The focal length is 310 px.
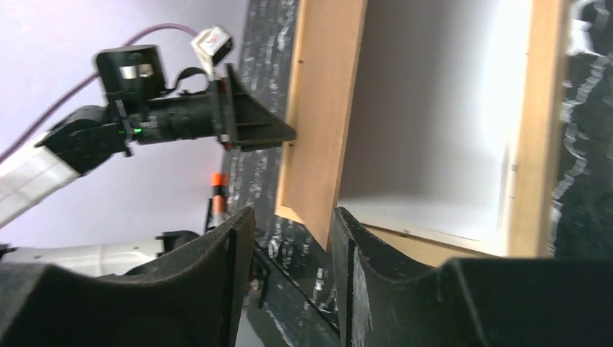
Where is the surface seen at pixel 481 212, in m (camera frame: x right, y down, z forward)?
(0.117, 0.024, 0.208)

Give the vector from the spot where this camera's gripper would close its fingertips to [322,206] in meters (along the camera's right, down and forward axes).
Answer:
(0.021, 0.008, 0.121)

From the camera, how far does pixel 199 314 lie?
67 millimetres

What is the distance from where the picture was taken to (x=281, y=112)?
0.515 metres

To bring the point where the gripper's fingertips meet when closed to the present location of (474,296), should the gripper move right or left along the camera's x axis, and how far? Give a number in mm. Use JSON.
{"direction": "right", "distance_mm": 25}

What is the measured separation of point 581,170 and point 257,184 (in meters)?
0.468

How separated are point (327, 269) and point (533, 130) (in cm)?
24.6

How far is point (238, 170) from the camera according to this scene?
0.679 m

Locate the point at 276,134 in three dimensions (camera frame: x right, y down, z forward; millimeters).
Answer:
(-38, -52, 393)

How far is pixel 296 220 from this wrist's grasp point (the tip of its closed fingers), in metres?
0.258

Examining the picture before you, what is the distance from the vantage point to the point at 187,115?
374mm

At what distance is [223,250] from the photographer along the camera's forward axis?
91mm

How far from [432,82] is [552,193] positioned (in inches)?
4.78

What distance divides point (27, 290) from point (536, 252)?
219mm

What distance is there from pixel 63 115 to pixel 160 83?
42.3 centimetres

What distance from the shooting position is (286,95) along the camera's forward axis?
50.7cm

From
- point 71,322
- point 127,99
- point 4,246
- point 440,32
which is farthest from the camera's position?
point 4,246

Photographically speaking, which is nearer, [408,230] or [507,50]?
[507,50]

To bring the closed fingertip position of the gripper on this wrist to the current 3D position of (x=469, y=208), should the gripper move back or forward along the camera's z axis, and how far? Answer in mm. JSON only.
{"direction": "forward", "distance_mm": 67}

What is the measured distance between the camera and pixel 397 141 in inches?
11.08

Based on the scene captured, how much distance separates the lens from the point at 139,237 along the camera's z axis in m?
0.770

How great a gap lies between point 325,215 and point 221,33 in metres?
0.290

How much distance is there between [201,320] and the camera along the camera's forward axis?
6.8 centimetres

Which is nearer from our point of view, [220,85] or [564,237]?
[564,237]

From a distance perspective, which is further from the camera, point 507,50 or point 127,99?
point 127,99

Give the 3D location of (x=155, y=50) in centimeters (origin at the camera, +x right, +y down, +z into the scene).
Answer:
(-17.5, -14.6, 35.9)

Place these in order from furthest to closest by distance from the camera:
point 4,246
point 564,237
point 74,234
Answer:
point 74,234 → point 4,246 → point 564,237
